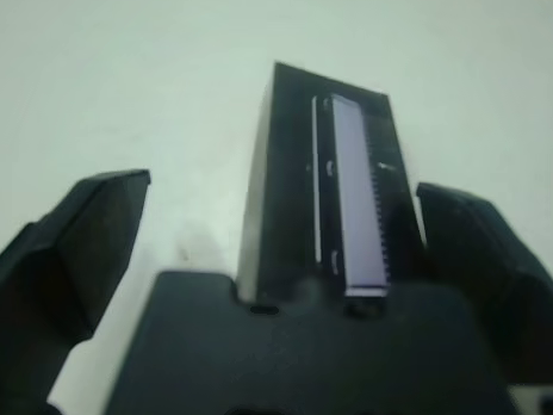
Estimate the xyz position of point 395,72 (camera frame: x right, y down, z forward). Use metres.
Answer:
(0.073, -0.083, 0.216)

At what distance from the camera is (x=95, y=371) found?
10.8 cm

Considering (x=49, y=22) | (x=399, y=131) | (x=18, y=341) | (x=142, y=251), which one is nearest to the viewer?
(x=18, y=341)

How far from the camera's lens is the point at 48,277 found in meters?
0.069

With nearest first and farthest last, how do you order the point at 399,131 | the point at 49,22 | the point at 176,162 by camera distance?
1. the point at 176,162
2. the point at 399,131
3. the point at 49,22

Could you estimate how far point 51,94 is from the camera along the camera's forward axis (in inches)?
7.26

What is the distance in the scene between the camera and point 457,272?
0.280 ft

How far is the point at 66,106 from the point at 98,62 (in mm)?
40

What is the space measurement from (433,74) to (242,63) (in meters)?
0.118

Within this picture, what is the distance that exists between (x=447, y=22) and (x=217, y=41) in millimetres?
173

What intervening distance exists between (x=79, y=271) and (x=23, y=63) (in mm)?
184

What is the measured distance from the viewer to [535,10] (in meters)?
0.290

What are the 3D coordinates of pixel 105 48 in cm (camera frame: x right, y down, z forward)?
(-10.2, -9.5, 21.2)

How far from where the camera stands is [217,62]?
0.690ft

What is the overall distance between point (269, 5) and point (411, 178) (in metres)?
0.177

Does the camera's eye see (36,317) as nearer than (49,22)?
Yes

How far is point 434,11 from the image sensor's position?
0.271 m

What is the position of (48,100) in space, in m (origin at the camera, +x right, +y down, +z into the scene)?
(-0.116, -0.054, 0.181)

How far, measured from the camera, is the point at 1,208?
0.141 meters

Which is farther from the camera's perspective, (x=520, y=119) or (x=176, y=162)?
(x=520, y=119)

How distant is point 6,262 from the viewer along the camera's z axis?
63 millimetres

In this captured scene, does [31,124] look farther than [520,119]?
No

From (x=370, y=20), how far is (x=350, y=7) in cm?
2.2
